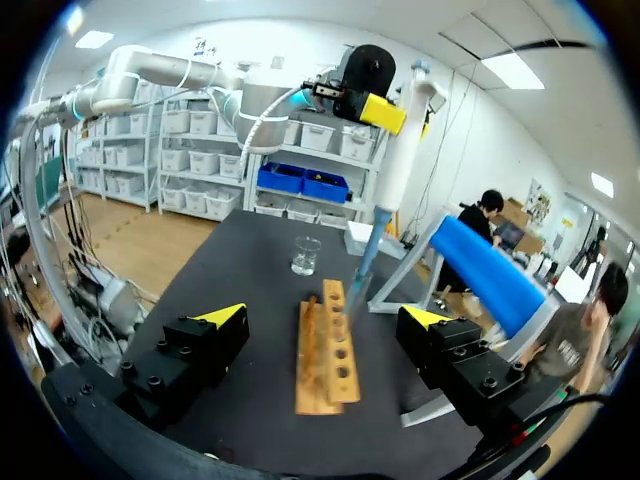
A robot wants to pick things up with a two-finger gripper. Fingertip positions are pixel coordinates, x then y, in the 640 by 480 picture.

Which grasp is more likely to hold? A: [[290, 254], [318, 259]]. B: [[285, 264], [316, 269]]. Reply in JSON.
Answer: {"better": "A", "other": "misses"}

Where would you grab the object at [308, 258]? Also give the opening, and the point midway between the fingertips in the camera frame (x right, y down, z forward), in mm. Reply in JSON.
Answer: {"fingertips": [[289, 250], [321, 257]], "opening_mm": 83, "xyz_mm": [-47, 49, 533]}

